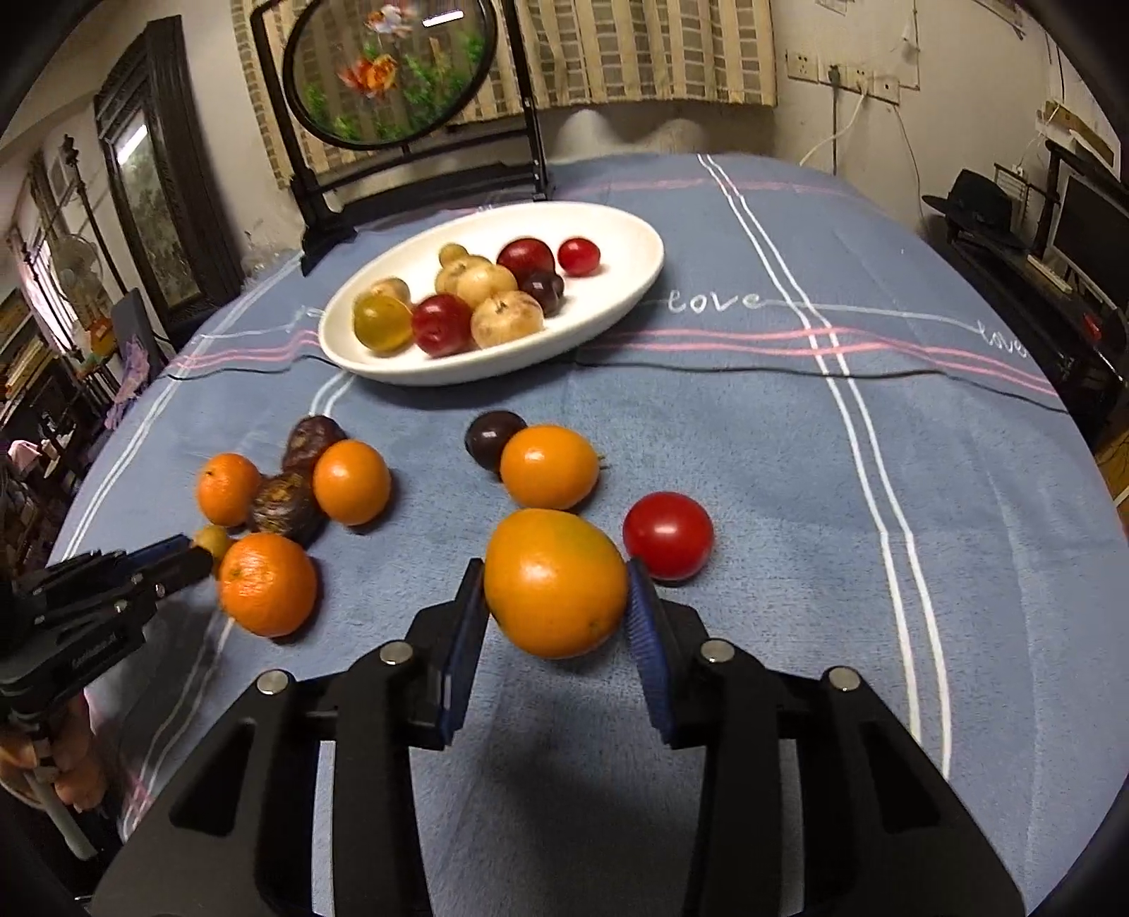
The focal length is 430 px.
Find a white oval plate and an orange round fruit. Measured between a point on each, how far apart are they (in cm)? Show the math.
White oval plate: pixel (633, 259), depth ≈ 28.7 cm
Orange round fruit: pixel (554, 580), depth ≈ 9.8 cm
Difference in the image plane ≈ 18.2 cm
Depth difference = 28.7 - 9.8 = 18.9 cm
Distance = sqrt(difference in the image plane^2 + depth difference^2) = sqrt(18.2^2 + 18.9^2) = 26.2 cm
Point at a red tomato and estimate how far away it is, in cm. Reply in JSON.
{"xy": [668, 530], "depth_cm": 13.9}
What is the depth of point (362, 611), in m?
0.160
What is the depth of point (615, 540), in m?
0.166
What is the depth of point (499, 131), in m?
0.424
